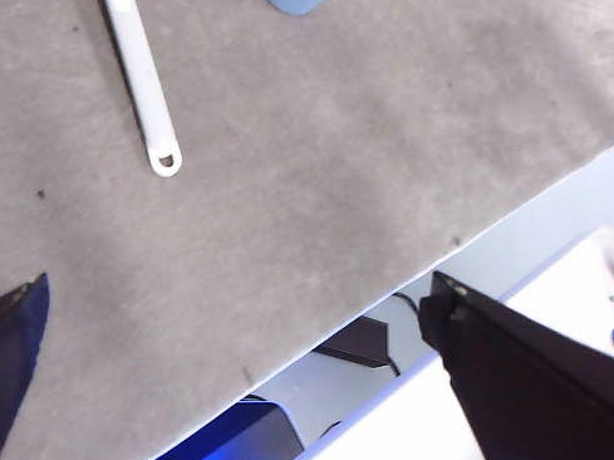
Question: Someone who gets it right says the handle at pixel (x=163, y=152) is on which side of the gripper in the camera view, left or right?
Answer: left

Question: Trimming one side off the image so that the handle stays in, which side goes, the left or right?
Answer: right

